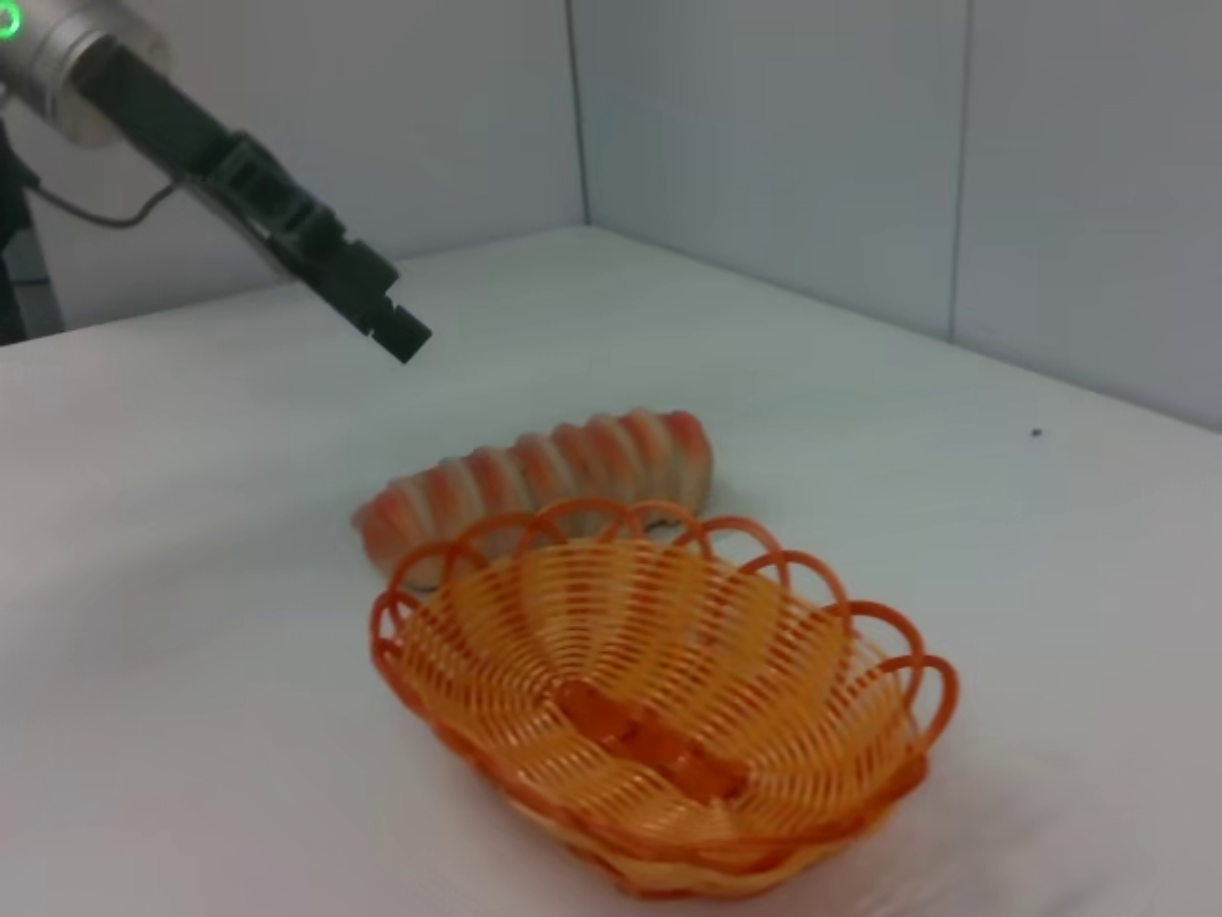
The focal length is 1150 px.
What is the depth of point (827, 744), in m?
0.317
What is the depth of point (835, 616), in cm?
34.6
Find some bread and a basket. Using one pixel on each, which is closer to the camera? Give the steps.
Bread: at (535, 476), depth ≈ 43.5 cm
Basket: at (783, 669), depth ≈ 34.7 cm
Compare the depths: 34.7 < 43.5
Closer to the camera: basket
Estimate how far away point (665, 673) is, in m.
0.364
